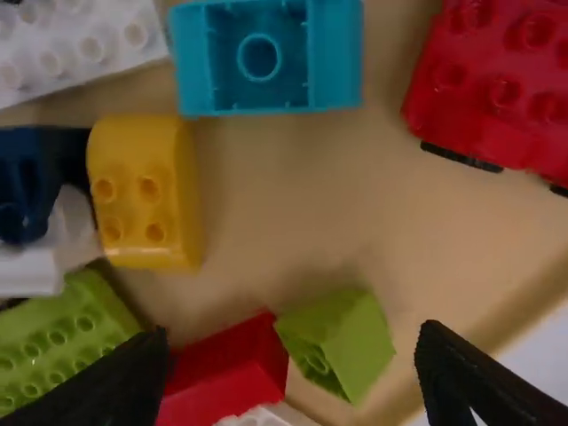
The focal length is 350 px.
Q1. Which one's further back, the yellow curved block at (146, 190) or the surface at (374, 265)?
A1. The surface at (374, 265).

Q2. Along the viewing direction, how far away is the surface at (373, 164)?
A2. 0.130 meters.

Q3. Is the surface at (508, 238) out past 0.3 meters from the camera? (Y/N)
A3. N.

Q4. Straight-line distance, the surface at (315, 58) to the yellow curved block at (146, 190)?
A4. 0.072 meters.

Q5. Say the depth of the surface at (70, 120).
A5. 0.138 meters.

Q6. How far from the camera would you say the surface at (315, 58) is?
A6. 0.100 meters.

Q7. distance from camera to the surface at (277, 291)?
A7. 0.153 meters.

